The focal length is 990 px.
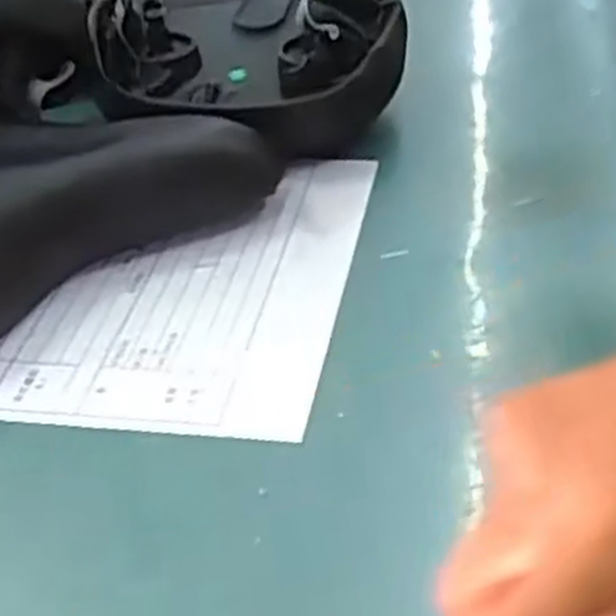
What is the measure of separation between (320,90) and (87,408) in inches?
8.24

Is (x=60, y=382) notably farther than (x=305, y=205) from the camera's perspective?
No

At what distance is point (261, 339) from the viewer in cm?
44.7

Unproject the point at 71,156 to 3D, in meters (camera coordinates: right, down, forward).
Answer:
(-0.113, -0.073, 0.482)

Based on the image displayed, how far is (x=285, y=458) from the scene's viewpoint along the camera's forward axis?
39.7 cm

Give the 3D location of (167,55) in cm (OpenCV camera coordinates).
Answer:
(-8.0, -14.4, 56.0)

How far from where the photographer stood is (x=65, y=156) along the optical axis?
0.481m

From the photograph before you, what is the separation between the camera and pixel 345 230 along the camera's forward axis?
0.502m

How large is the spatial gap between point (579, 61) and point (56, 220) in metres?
0.639

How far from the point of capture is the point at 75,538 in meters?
0.380

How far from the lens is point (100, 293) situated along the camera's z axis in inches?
19.01

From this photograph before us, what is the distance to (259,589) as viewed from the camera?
0.354 metres

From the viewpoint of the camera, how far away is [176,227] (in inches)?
19.80

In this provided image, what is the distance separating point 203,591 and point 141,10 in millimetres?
348

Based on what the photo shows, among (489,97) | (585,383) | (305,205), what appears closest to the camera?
(585,383)

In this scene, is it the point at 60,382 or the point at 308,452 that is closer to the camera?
the point at 308,452

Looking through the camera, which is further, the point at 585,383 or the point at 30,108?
the point at 30,108

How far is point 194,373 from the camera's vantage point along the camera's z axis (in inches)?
17.03

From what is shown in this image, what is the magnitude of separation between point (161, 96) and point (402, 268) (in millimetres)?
171

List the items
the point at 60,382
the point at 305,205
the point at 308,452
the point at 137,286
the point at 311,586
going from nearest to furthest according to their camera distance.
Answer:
1. the point at 311,586
2. the point at 308,452
3. the point at 60,382
4. the point at 137,286
5. the point at 305,205

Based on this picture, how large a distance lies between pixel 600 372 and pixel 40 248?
0.289 m

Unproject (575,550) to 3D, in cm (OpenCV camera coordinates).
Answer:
(5.9, 5.3, 21.9)

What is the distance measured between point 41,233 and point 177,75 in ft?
0.454
